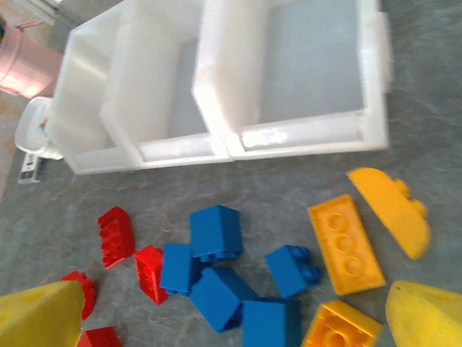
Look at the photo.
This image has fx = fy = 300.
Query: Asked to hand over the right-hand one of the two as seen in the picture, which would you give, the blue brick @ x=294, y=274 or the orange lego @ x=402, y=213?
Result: the orange lego
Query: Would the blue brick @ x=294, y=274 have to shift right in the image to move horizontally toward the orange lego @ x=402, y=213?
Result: yes
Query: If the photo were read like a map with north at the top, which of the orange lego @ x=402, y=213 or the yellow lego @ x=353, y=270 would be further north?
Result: the orange lego
